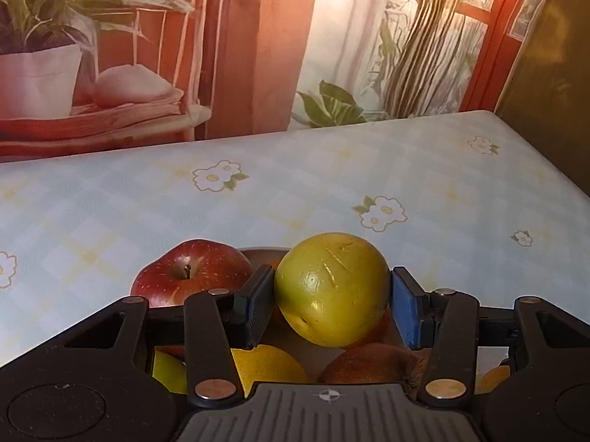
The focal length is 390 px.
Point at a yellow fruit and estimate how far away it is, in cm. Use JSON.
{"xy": [333, 279], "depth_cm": 12.5}
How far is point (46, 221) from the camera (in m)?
0.219
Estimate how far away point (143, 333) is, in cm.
7.6
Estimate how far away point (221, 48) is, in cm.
37.1
